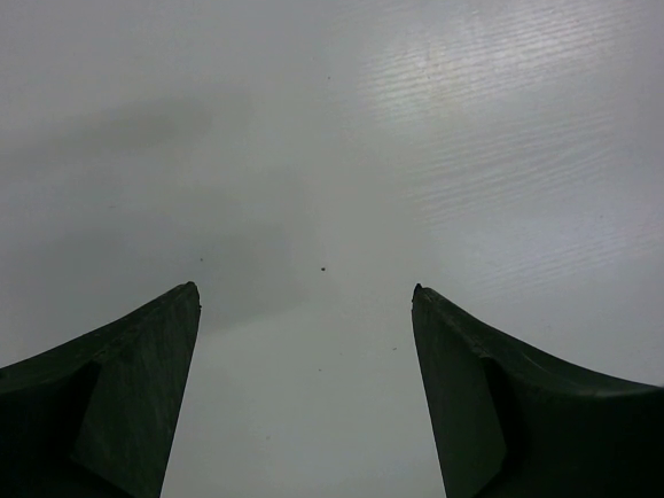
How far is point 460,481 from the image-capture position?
0.10m

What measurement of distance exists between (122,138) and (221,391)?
191 millimetres

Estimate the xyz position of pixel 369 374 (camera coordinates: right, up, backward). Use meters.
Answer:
(0.028, -0.093, -0.335)

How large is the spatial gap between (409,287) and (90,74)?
24.4cm

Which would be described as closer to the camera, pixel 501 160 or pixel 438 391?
pixel 438 391

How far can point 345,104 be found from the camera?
0.27 metres

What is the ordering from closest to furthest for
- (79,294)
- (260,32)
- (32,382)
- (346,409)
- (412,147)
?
1. (32,382)
2. (260,32)
3. (412,147)
4. (79,294)
5. (346,409)

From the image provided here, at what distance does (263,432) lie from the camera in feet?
1.14

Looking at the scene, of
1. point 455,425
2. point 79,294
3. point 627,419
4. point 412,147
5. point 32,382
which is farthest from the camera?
point 79,294

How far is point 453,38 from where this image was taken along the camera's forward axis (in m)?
0.27

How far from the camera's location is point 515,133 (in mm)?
284

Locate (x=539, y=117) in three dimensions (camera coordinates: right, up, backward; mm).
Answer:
(131, 83, -282)

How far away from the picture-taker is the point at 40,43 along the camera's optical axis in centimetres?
25.5

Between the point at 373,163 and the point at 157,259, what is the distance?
15.7 centimetres

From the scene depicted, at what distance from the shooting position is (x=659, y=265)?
1.042ft

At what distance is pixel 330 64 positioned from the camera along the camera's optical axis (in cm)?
26.7

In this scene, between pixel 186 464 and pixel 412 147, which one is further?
pixel 186 464

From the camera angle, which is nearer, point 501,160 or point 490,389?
point 490,389

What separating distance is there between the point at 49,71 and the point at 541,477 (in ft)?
1.02

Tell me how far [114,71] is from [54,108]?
4.4 cm

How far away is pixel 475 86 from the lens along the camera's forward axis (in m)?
0.28

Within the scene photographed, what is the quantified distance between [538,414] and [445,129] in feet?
0.79

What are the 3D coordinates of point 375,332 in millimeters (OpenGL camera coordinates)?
(31, -59, -324)
